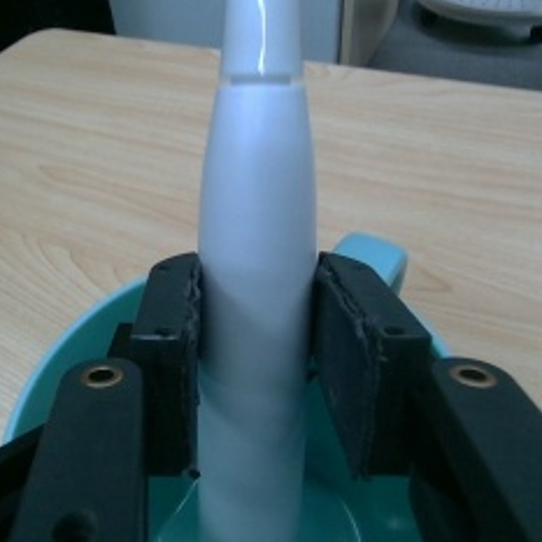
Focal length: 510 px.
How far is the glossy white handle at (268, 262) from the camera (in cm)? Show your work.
Actual span ≈ 2.1 cm
Opposite edges: (201, 262), (315, 262)
Span in the image = 315 − 201 = 114 px
Distance = focal length × actual span / span in the image = 510 × 2.1 / 114 = 9.4 cm
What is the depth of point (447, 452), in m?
0.062
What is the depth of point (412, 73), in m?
1.453
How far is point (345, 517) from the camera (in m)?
0.160
